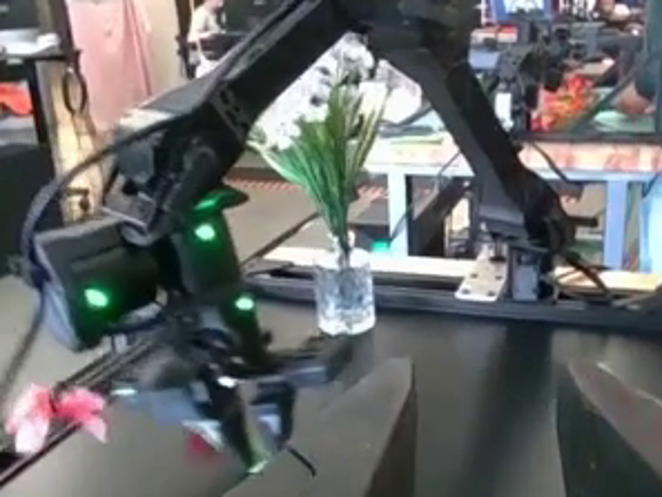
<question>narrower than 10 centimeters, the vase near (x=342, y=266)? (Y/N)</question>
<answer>Y.</answer>
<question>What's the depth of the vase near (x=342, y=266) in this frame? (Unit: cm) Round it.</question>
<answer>About 78 centimeters from the camera.</answer>
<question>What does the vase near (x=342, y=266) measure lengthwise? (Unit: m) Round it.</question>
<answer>It's about 0.09 meters long.</answer>
